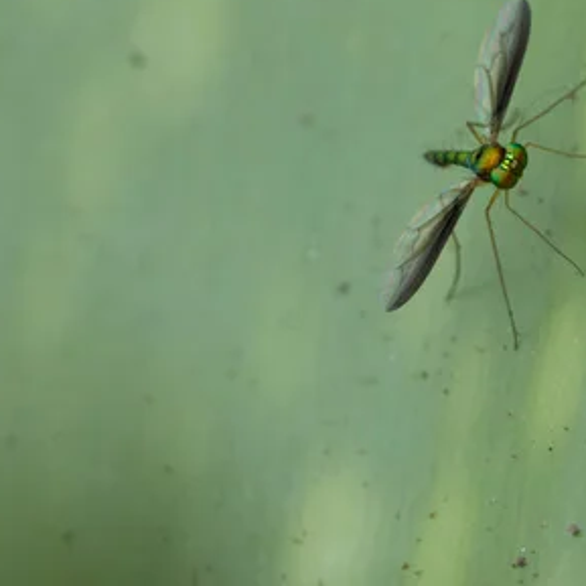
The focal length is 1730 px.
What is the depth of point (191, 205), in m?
0.068
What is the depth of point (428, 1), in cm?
6.7
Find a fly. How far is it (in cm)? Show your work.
Position in the image: (481, 165)
Edges: (396, 307), (530, 11)
Apparent size = sqrt((530 - 396)**2 + (307 - 11)**2) = 325 px
Real size ~ 1.2 cm
Distance = focal length * real size / apparent size = 1730 * 1.2 / 325 = 6.4 cm
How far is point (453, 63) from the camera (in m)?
0.067
